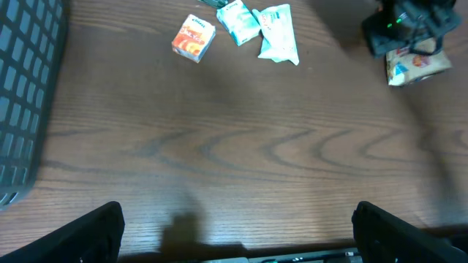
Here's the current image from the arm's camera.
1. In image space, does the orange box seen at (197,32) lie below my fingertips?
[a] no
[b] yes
a
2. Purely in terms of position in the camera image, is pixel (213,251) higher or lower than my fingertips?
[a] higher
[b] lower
b
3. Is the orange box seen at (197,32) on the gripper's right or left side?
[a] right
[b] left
b
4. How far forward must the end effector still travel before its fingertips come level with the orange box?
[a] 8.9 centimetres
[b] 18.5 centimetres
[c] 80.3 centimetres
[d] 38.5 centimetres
d
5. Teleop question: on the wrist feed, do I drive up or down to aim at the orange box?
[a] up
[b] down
a
